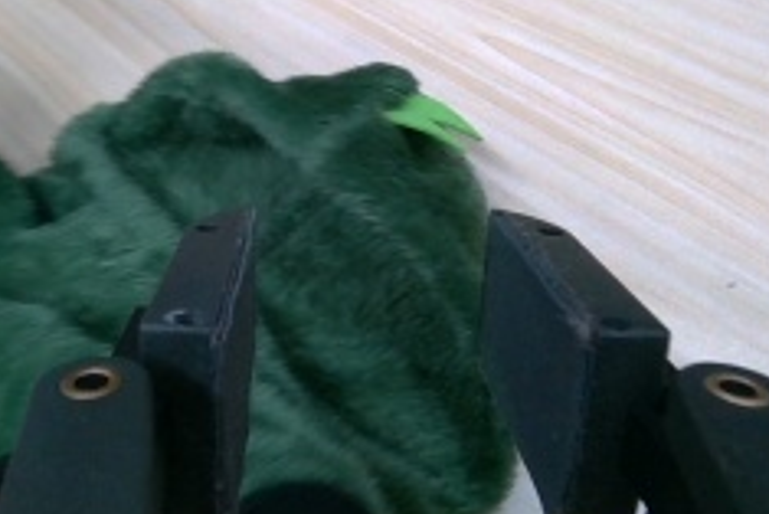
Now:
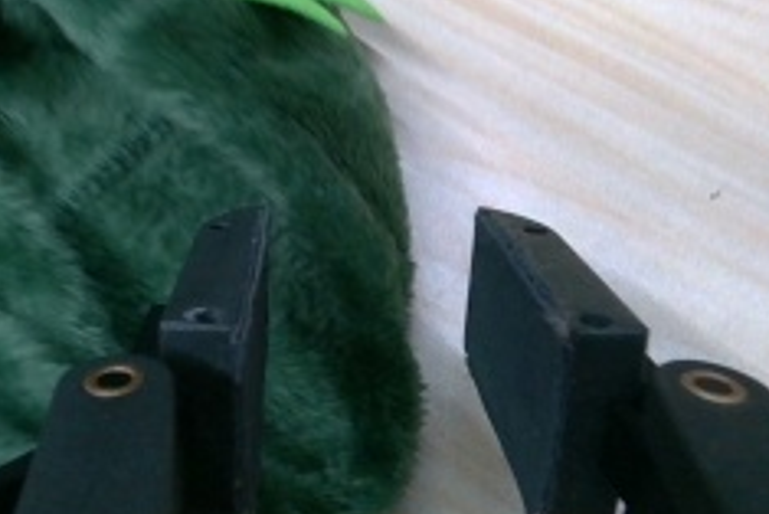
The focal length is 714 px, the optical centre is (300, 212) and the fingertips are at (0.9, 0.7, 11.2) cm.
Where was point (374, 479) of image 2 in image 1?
[487, 483]
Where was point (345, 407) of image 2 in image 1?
[456, 432]
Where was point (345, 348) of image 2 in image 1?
[454, 388]
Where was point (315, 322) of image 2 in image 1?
[431, 367]
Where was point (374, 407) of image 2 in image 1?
[486, 430]
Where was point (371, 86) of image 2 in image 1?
[477, 190]
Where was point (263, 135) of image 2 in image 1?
[423, 229]
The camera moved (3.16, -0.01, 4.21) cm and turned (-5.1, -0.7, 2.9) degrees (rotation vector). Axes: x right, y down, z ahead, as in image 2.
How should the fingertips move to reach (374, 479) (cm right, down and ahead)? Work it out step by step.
Match in image 1: (487, 483)
Lens distortion: small
With the camera's turn undone = (487, 483) rotated by (5.1, 0.7, -2.9) degrees = (502, 404)
Disparity in x = 502 − 374 = 128 px
Pixels from centre = 502 − 300 = 202 px
Depth = (focal length × move right − pixels from centre × move ahead) / disparity = (714 × 3.16 − 202 × 4.21) / 128 = (2256.24 − 850.42) / 128 = 1405.82 / 128 = 11.0 cm
Right of the camera = (x − centre x) × depth / focal length = (374 − 300) × 11.0 / 714 = 1.1 cm
Down from the camera = (y − centre y) × depth / focal length = (479 − 212) × 11.0 / 714 = 4.1 cm
From the fingertips = (right, down, depth) − fingertips = (1.1, 4.1, 11.0) − (0.9, 0.7, 11.2) = (0.2, 3.4, -0.2) cm
Would closing now pinch that exact spot? no
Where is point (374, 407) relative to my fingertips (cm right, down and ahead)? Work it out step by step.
Match in image 1: (486, 430)
Lens distortion: small
With the camera's turn undone = (486, 430) rotated by (5.1, 0.7, -2.9) degrees = (500, 353)
Disparity in x = 500 − 374 = 126 px
Pixels from centre = 500 − 300 = 200 px
Depth = (focal length × move right − pixels from centre × move ahead) / disparity = (714 × 3.16 − 200 × 4.21) / 126 = (2256.24 − 842) / 126 = 1414.24 / 126 = 11.2 cm
Right of the camera = (x − centre x) × depth / focal length = (374 − 300) × 11.2 / 714 = 1.2 cm
Down from the camera = (y − centre y) × depth / focal length = (407 − 212) × 11.2 / 714 = 3.1 cm
From the fingertips = (right, down, depth) − fingertips = (1.2, 3.1, 11.2) − (0.9, 0.7, 11.2) = (0.3, 2.4, 0.0) cm
Would closing now pinch that exact spot? no
